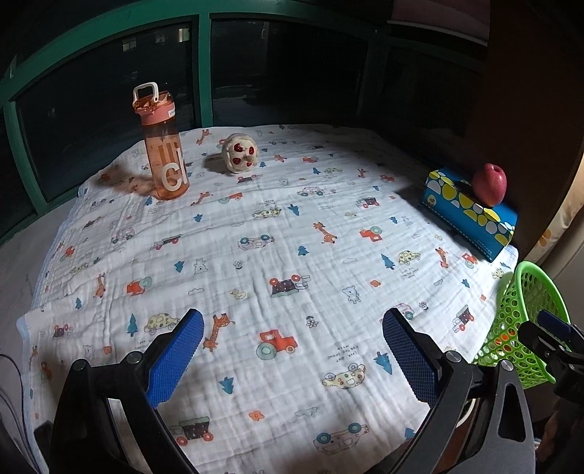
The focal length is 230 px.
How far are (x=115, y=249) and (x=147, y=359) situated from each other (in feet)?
1.121

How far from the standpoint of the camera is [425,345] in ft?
0.241

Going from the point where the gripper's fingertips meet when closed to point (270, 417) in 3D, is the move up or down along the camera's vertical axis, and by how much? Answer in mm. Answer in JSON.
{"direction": "down", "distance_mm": 131}

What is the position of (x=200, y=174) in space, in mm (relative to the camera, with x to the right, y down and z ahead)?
(-210, -171, 471)

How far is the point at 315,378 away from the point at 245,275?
158mm

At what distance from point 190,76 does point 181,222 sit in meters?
0.421

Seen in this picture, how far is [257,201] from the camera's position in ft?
1.319

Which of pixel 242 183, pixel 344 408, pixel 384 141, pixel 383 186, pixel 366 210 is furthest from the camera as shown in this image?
pixel 384 141

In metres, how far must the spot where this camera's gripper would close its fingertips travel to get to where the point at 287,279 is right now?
0.163

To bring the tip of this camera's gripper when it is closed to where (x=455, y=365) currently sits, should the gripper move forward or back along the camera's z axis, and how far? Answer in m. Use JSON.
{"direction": "back", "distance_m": 0.073}

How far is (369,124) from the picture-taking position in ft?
2.599

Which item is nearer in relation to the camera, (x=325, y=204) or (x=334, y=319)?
(x=334, y=319)

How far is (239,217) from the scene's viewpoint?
0.369 meters

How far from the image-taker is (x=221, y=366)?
207 millimetres

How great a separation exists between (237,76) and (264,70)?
82 millimetres

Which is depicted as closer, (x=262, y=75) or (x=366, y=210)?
(x=366, y=210)

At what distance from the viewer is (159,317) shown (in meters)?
0.237

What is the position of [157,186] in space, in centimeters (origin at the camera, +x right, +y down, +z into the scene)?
(-26.8, -12.4, 37.9)

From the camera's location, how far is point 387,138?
0.764 m

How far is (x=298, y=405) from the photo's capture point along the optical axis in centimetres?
18.4

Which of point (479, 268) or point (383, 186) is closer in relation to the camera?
point (479, 268)

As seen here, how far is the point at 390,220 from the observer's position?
1.295 feet

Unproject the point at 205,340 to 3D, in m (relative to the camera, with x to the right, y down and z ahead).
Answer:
(-0.097, 0.105, 0.225)

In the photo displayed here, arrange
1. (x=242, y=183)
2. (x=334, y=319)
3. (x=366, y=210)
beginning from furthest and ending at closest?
1. (x=242, y=183)
2. (x=366, y=210)
3. (x=334, y=319)

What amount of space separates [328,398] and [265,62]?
2.500 ft

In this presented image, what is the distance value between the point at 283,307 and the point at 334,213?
206 millimetres

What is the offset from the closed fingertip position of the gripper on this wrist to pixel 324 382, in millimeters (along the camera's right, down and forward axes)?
(35, 106, 72)
